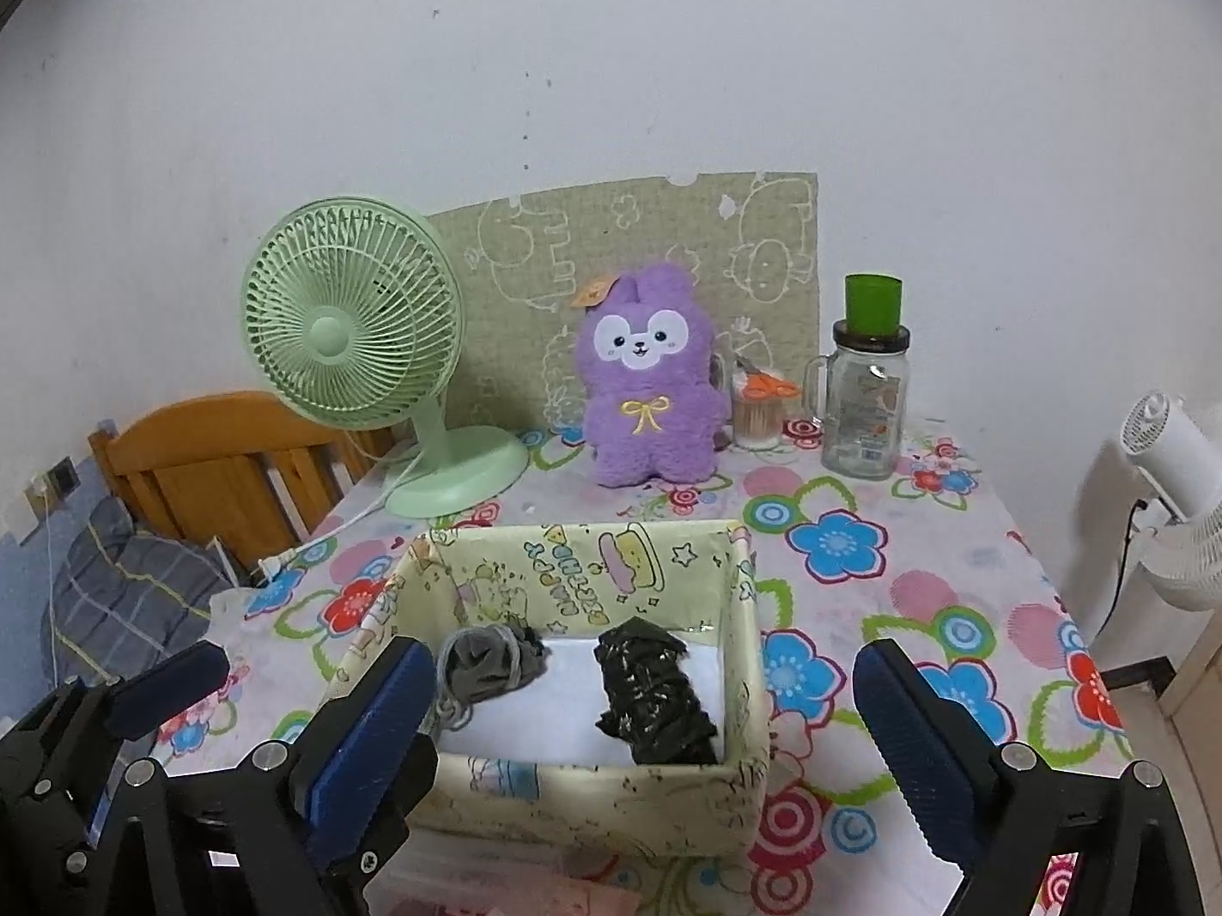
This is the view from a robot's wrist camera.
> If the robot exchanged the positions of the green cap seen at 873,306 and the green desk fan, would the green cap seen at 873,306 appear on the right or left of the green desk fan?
Left
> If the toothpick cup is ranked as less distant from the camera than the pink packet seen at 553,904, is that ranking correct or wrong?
Wrong
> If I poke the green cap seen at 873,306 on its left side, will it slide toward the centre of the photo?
No
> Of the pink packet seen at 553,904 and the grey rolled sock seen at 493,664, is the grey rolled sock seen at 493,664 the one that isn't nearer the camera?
Yes
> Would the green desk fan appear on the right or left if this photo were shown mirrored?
Right
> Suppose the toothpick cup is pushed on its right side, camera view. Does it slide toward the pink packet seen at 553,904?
Yes
